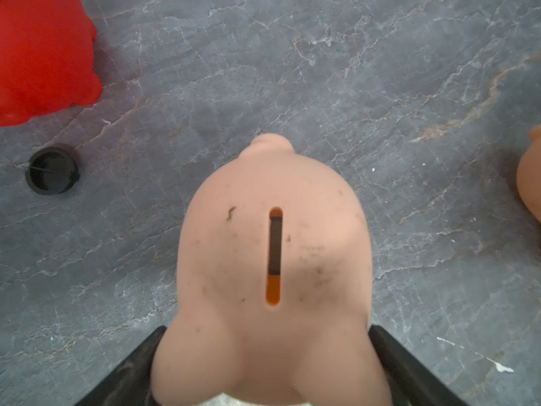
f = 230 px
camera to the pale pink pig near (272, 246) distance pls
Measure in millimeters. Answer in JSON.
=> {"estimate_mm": 82}
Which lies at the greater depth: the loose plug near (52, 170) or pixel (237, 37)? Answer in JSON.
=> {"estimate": "pixel (237, 37)"}
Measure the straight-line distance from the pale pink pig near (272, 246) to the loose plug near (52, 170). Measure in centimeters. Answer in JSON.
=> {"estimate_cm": 19.7}
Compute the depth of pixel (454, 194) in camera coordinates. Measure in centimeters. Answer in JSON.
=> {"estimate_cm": 20.2}
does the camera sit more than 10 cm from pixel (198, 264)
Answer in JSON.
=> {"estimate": false}
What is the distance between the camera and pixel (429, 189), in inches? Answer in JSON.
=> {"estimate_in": 7.9}
